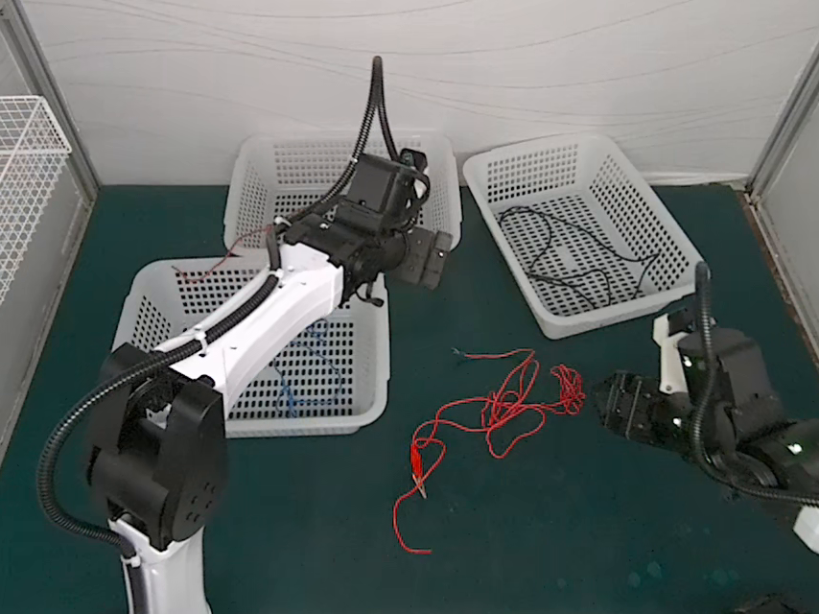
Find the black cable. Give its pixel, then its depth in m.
(571, 253), 1.143 m
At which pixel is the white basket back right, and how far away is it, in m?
(574, 237), 1.171 m
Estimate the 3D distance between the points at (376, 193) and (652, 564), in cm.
56.2
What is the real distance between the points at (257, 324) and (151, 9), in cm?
65.3
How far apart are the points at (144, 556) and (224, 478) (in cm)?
8.7
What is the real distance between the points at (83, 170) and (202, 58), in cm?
32.8
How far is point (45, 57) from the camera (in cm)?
106.4
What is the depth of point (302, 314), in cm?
60.3
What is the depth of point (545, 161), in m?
1.193
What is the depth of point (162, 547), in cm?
51.3
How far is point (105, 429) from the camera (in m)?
0.504
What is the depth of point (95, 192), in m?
1.252
